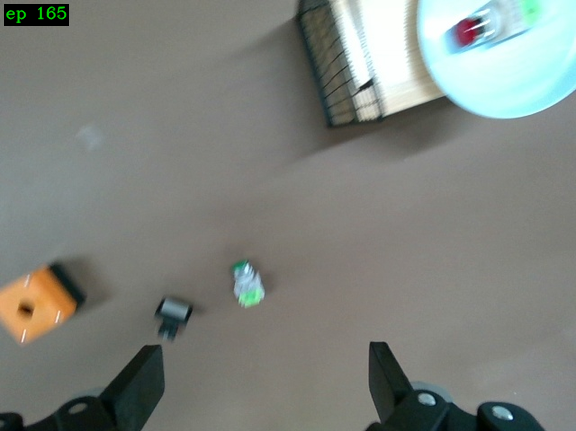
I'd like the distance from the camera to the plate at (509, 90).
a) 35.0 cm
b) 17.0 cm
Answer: a
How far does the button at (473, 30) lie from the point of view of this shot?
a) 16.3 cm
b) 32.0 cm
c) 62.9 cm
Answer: b
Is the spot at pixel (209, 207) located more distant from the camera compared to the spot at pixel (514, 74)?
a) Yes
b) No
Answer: a
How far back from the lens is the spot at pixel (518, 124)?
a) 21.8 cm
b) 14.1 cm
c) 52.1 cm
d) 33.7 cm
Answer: c
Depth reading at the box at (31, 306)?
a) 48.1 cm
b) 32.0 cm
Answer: a
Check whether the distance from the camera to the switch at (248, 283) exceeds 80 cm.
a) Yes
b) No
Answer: b
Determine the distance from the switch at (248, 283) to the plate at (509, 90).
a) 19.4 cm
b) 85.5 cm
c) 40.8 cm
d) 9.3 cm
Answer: c
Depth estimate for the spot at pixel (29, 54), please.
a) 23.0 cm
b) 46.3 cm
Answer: b
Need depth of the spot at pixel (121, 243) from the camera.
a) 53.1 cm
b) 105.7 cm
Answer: a
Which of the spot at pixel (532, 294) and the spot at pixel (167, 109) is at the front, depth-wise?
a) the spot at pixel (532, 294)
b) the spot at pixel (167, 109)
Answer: b
